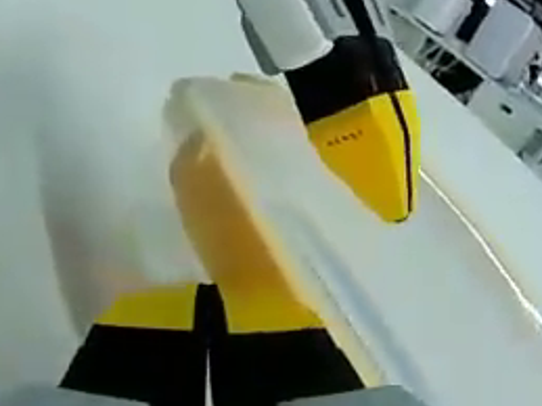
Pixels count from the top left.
From the lens, the point at column 222, row 17 is about 53.5cm away.
Along the camera's viewing axis, the point at column 350, row 28 is 14.5cm out.
The image puts the point at column 105, row 325 at a depth of 9.0cm.
